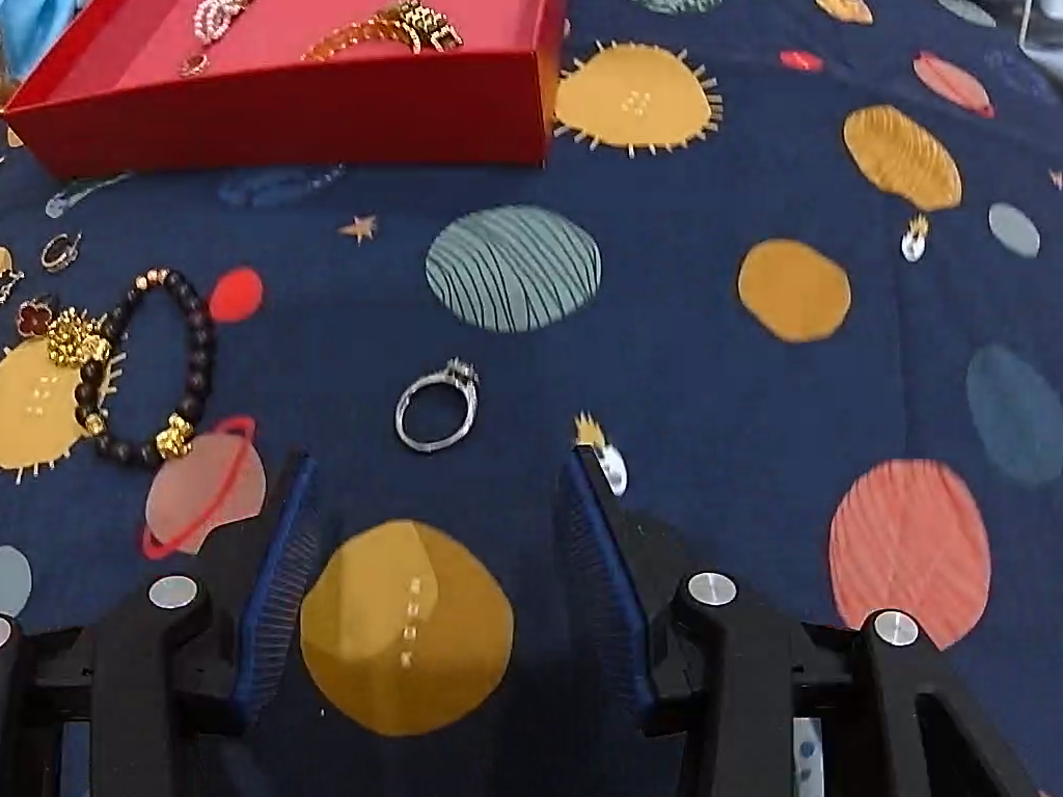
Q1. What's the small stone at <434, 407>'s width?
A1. about 24 millimeters

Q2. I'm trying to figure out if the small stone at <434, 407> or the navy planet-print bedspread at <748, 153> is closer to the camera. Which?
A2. the small stone

